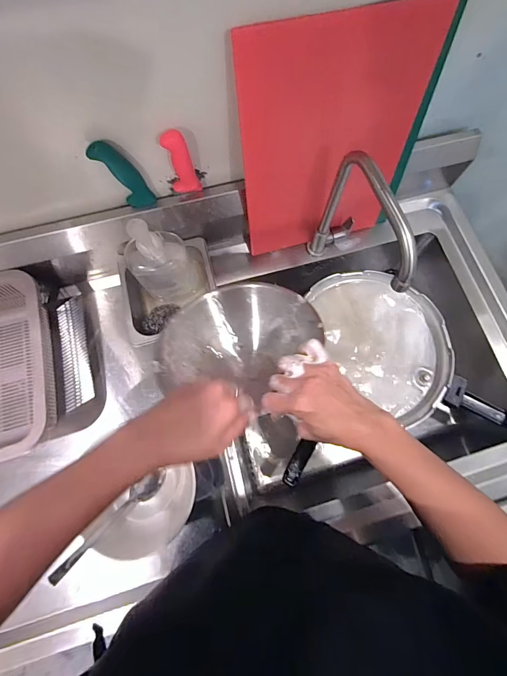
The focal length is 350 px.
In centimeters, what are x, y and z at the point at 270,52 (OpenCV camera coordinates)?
(1.8, -31.3, 34.3)

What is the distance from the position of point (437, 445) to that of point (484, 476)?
23.7cm

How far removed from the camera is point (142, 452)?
320 millimetres

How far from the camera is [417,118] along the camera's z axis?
1.547 ft

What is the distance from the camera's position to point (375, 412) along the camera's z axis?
38.2cm

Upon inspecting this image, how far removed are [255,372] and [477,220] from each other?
1.287 metres

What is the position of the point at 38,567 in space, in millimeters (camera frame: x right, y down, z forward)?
(-163, 171, 298)

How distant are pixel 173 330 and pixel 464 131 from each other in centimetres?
64.1

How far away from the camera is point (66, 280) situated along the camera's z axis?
663 mm

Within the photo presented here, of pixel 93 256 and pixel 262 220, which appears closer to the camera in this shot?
pixel 262 220

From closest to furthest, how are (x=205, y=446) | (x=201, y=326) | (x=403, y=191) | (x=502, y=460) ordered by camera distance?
(x=205, y=446), (x=201, y=326), (x=502, y=460), (x=403, y=191)

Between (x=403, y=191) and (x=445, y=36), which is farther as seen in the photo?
(x=403, y=191)

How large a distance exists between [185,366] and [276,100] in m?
0.386

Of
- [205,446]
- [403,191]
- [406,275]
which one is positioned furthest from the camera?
[403,191]

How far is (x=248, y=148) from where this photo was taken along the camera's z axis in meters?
0.452

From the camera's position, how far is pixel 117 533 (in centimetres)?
54.9

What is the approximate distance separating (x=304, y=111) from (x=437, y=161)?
0.418 metres

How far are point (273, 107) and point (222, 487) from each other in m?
0.563

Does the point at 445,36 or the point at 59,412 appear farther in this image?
the point at 59,412

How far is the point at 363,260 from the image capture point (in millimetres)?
896

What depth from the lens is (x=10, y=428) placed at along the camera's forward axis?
627 mm

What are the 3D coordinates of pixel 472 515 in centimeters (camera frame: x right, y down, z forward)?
(20.5, 16.4, 34.6)

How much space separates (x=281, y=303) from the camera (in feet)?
1.827
